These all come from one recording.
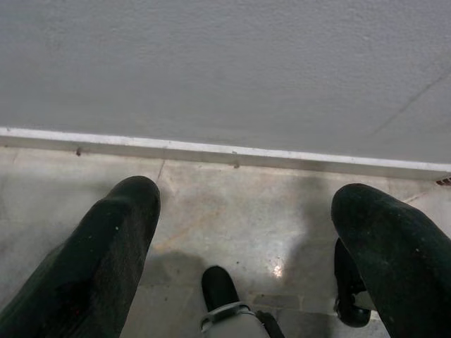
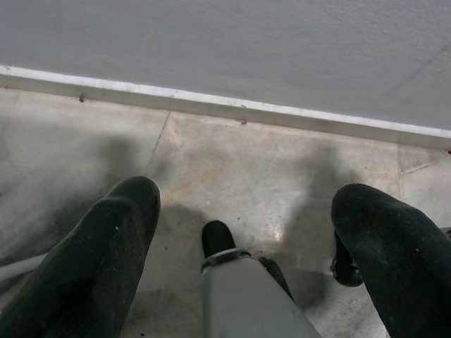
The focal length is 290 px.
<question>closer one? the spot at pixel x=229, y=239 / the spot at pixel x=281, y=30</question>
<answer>The spot at pixel x=281, y=30</answer>
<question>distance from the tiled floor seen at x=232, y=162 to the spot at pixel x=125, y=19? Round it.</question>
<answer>~37 centimetres</answer>
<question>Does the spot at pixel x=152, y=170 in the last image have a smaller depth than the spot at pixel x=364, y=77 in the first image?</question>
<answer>No</answer>
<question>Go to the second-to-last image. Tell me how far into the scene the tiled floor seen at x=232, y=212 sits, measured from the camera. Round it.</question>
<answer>~66 centimetres</answer>
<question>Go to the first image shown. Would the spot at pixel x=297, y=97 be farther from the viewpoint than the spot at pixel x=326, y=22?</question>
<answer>Yes</answer>
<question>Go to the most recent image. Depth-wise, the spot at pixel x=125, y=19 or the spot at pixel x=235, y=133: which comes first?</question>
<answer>The spot at pixel x=125, y=19</answer>
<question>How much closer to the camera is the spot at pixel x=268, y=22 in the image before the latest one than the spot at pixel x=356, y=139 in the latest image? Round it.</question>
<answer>41 centimetres</answer>
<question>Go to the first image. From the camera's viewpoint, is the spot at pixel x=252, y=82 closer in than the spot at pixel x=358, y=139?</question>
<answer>Yes</answer>
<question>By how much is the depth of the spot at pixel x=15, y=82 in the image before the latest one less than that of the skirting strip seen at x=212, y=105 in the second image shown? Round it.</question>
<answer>20 centimetres</answer>
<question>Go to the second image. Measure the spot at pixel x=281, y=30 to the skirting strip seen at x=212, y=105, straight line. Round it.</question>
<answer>~27 centimetres</answer>
